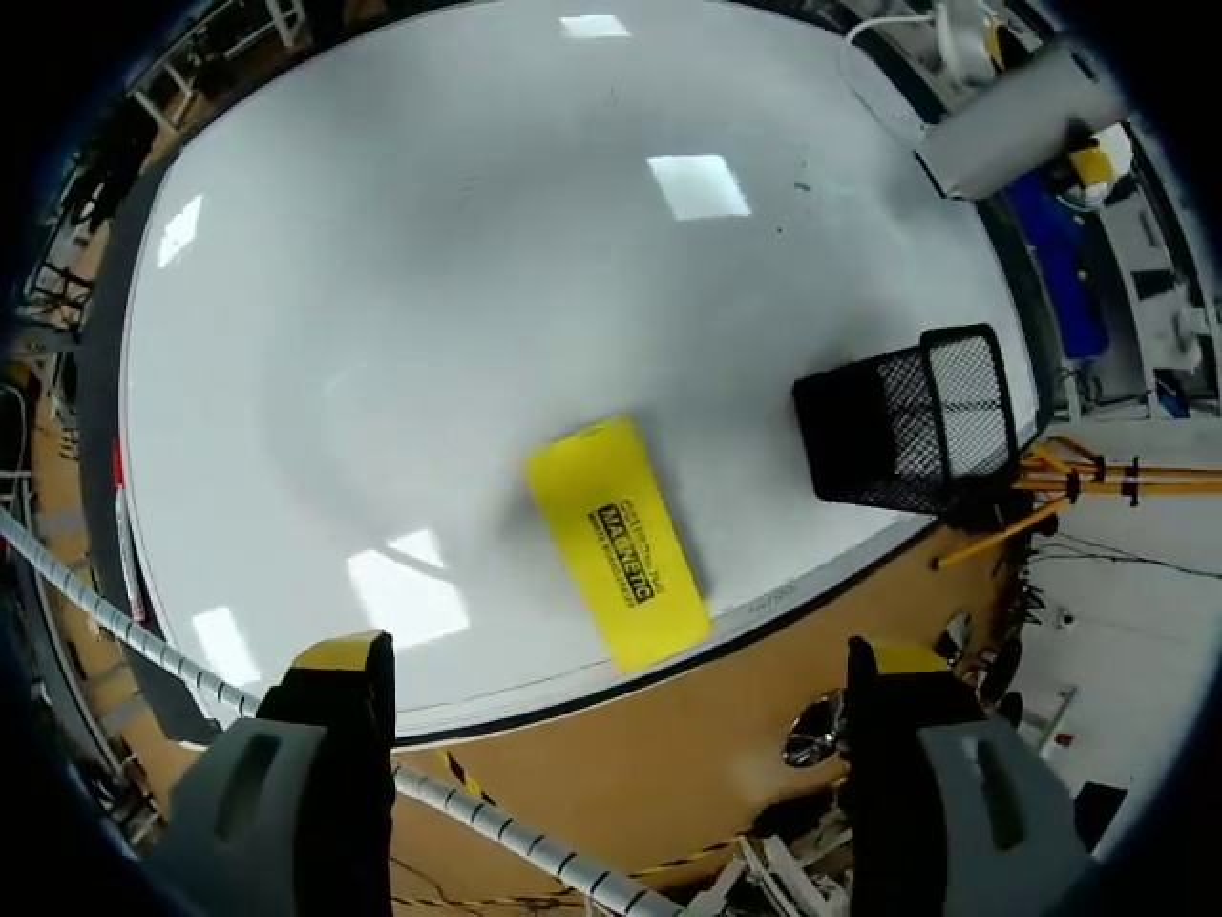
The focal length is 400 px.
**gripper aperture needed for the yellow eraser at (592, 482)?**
47 mm

